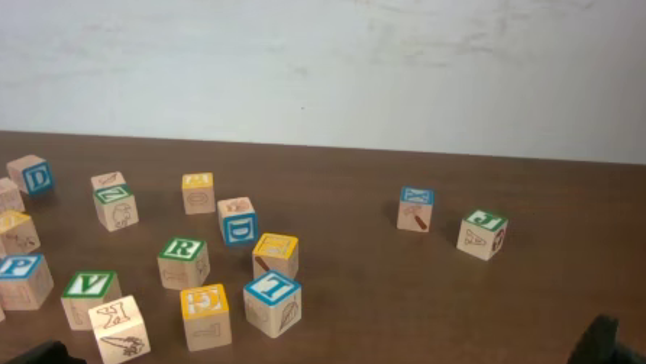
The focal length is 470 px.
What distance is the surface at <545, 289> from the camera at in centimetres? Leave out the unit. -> 38.3
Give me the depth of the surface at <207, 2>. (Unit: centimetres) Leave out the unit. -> 56.4
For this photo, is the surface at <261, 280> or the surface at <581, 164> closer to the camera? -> surface at <261, 280>
